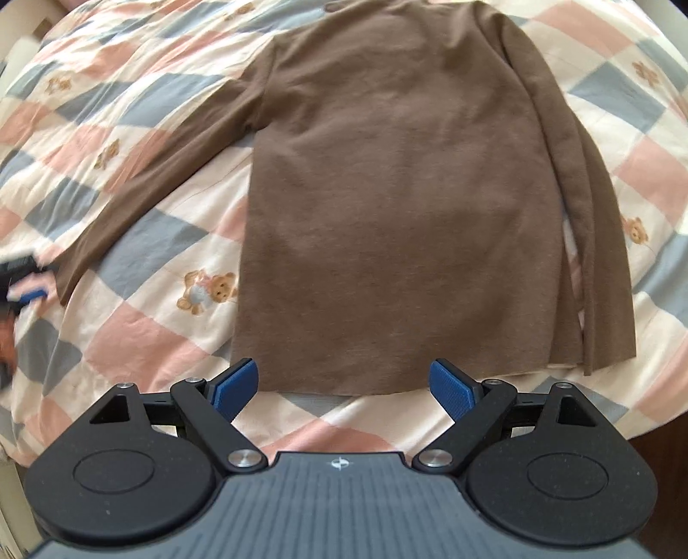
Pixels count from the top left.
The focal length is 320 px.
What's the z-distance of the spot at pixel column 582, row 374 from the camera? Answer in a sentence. Looking through the camera, the spot at pixel column 582, row 374 is about 24.6 cm away.
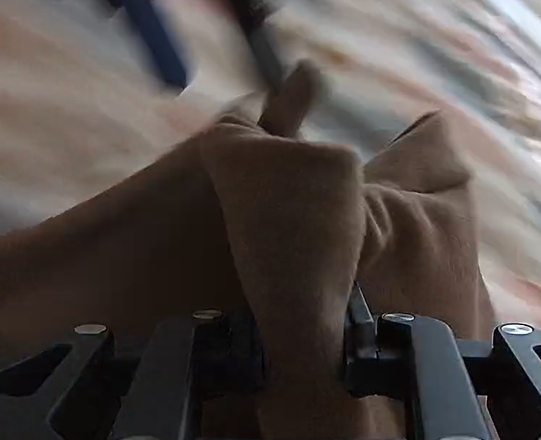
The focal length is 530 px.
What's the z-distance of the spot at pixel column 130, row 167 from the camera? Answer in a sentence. Looking through the camera, the spot at pixel column 130, row 167 is about 31.3 cm away.
